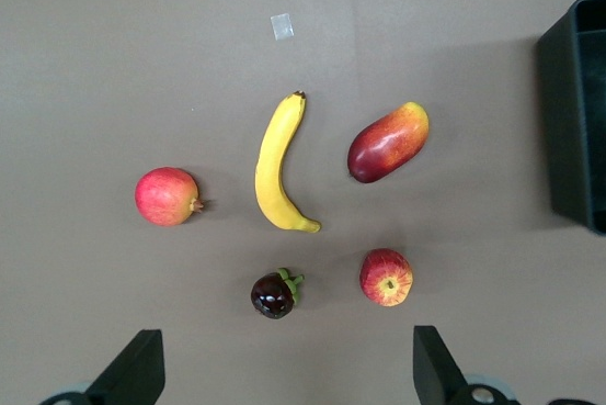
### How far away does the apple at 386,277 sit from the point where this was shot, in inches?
21.3 inches.

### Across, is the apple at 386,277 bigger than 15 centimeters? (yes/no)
No.

